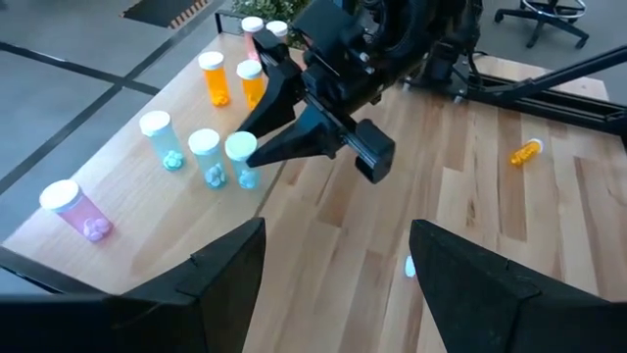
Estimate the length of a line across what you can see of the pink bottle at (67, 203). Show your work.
Physical size ≈ 6.3 cm
Opposite edges: (49, 185), (101, 237)
Size in pixels = √((101 - 49)² + (237 - 185)²) = 74 px
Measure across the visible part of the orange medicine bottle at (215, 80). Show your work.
Physical size ≈ 6.4 cm
Opposite edges: (210, 52), (220, 106)
Size in pixels = √((220 - 210)² + (106 - 52)²) = 55 px
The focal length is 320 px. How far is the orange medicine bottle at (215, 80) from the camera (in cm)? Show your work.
Distance from the camera = focal length × physical size / size in pixels = 320 × 6.4 / 55 = 37.2 cm
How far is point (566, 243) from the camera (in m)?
0.460
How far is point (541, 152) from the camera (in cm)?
56.9
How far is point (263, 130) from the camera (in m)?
0.315
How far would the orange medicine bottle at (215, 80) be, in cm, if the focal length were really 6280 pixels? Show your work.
Distance from the camera = focal length × physical size / size in pixels = 6280 × 6.4 / 55 = 730.8 cm
